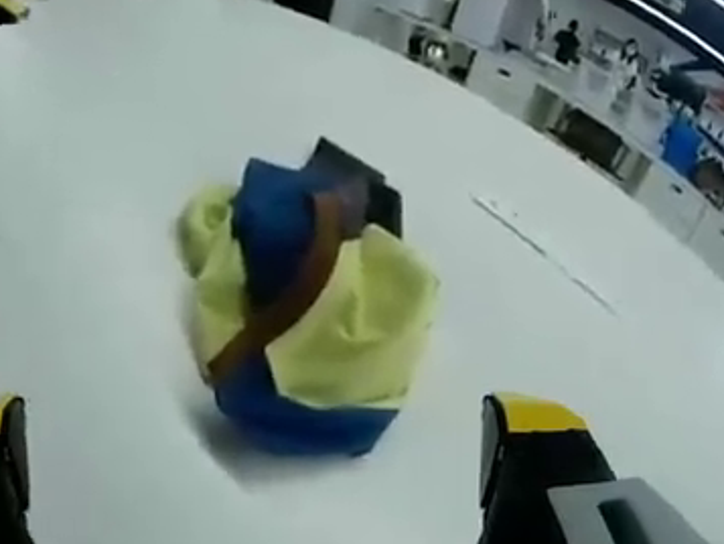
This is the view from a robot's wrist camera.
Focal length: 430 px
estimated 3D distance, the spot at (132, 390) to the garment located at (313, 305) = 0.12 m
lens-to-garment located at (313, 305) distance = 0.25 m
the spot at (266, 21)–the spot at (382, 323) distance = 1.11 m
